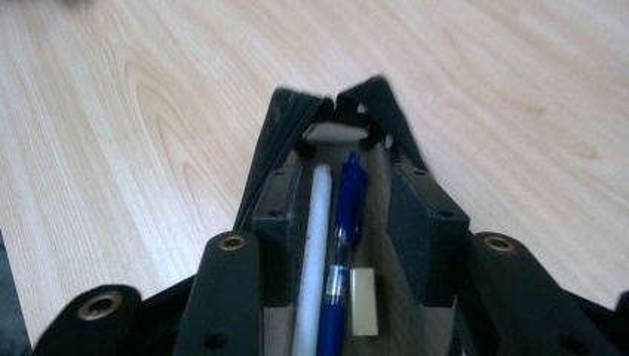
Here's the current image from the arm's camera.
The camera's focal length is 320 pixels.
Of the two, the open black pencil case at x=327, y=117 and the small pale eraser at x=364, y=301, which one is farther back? The open black pencil case.
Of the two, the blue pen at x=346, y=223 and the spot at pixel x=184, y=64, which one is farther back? The spot at pixel x=184, y=64.
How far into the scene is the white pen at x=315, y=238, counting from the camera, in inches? ~7.1 in.
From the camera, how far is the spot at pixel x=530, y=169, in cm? ~20.6 cm.
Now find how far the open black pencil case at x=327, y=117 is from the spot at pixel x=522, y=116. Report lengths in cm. ~13.9 cm.
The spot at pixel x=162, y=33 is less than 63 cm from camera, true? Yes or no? Yes.
